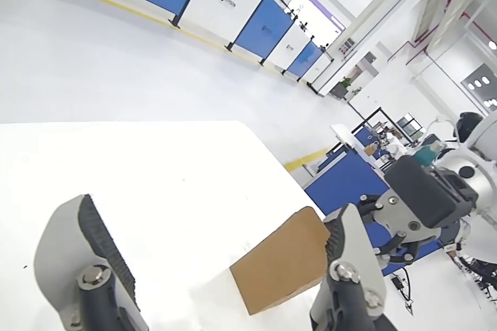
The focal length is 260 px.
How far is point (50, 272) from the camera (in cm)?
7.7
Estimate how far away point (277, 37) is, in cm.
475.5
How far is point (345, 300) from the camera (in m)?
0.079
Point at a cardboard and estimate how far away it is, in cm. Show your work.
Pixel: (288, 263)
Opposite edges: (266, 238), (301, 291)
Apparent size = √((301 − 266)² + (291 − 238)²) = 64 px
Real size ≈ 8.3 cm
Distance from the camera = focal length × real size ÷ apparent size = 260 × 8.3 ÷ 64 = 33.7 cm
